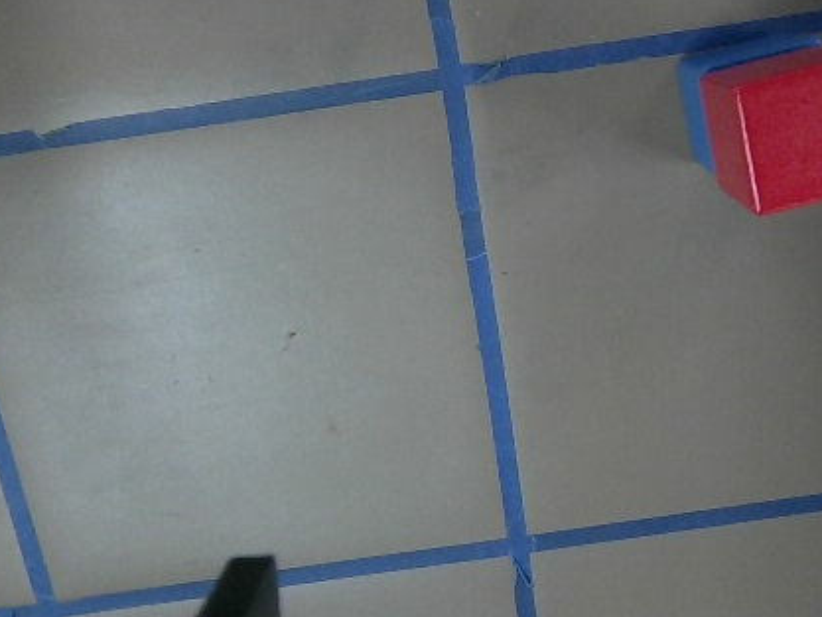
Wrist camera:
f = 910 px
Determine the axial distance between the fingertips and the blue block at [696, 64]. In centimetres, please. 23.1cm
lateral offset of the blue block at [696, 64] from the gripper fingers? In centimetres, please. 7.6cm to the right
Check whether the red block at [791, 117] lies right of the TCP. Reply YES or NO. YES
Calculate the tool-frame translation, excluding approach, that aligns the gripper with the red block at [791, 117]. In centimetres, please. 9.7cm to the right, then 8.7cm up
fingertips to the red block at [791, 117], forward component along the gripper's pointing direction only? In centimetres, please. 17.4cm
